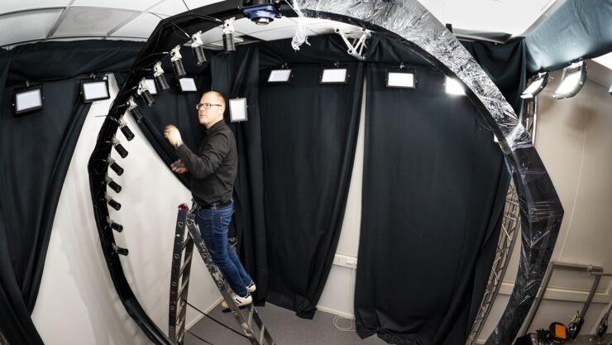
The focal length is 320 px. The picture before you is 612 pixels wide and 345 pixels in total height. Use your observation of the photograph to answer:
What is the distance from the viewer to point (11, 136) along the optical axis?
2.05m

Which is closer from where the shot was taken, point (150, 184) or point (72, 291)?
point (72, 291)

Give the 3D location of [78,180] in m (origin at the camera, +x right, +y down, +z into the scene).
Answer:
(-1.72, 0.06, 2.40)

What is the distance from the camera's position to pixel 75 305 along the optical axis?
7.93 ft

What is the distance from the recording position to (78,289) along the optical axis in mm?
2436

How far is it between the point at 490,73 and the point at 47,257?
3.60 meters

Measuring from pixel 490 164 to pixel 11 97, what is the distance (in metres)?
3.64

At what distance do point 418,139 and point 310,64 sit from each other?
135cm

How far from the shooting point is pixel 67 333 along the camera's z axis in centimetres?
237

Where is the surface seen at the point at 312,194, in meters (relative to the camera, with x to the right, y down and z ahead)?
(0.07, 0.24, 3.55)

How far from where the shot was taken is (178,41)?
5.15 ft

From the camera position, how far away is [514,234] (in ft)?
8.78

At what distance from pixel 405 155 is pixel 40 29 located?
2.93m

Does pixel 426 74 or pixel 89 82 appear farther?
pixel 426 74

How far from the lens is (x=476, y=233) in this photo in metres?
2.97

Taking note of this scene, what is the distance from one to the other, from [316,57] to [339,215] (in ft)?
5.42

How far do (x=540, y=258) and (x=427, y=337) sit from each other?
79.8 inches

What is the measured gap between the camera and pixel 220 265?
2.32 metres

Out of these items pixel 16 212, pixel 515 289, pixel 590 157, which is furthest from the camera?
pixel 590 157

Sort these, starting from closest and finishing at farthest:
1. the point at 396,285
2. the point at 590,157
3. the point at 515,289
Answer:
the point at 515,289, the point at 590,157, the point at 396,285

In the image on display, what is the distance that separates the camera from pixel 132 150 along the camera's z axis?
2.83 m

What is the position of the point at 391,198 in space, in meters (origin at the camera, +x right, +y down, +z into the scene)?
(0.88, 0.27, 3.27)

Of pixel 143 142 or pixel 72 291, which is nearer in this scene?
pixel 72 291
